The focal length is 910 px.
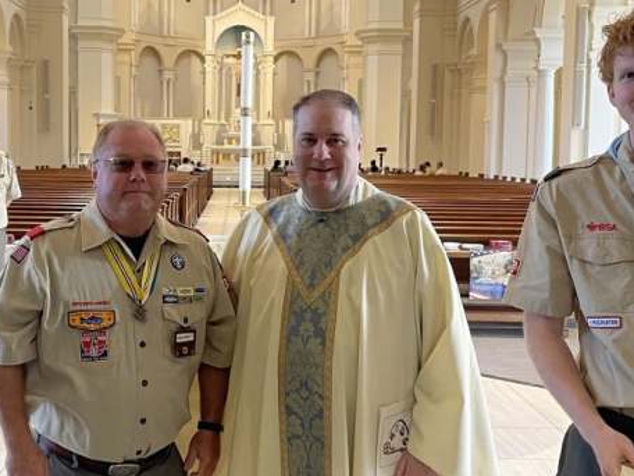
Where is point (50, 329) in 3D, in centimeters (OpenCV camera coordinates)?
(-65, 22, 218)

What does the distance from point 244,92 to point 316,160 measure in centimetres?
616

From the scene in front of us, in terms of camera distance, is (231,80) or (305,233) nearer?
(305,233)

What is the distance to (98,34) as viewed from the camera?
27.5m

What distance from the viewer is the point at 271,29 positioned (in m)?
31.5

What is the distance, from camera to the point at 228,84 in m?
31.3

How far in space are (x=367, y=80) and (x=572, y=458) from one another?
26333mm

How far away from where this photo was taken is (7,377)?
2163mm

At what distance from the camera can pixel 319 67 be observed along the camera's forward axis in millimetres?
34800

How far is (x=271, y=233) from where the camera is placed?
2.60 metres

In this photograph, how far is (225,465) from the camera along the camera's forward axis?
8.32ft

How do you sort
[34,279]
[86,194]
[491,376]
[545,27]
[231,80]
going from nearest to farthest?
[34,279] → [491,376] → [86,194] → [545,27] → [231,80]

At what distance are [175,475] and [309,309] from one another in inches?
22.0

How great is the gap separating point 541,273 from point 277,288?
685mm

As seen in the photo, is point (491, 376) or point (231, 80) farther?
point (231, 80)

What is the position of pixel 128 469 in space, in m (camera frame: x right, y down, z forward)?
(-0.47, 0.58, 2.23)

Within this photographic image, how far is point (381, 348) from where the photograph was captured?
2.45 meters

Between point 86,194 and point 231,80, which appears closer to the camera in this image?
point 86,194

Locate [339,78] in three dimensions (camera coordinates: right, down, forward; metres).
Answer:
(0.81, -5.81, 33.57)

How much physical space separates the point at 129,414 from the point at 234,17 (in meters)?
30.6

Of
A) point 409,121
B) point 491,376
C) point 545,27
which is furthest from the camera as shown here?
point 409,121

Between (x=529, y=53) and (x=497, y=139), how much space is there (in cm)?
198

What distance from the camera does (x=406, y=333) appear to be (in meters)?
2.47
